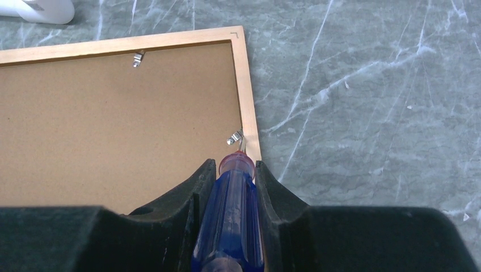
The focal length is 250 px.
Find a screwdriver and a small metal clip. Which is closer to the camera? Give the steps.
Screwdriver: pixel (227, 249), depth ~ 8.4 cm
Small metal clip: pixel (237, 135), depth ~ 26.5 cm
Compare the depths: 8.4 < 26.5
Answer: screwdriver
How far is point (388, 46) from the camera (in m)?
0.292
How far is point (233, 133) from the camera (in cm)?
26.6
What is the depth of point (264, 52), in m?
0.285
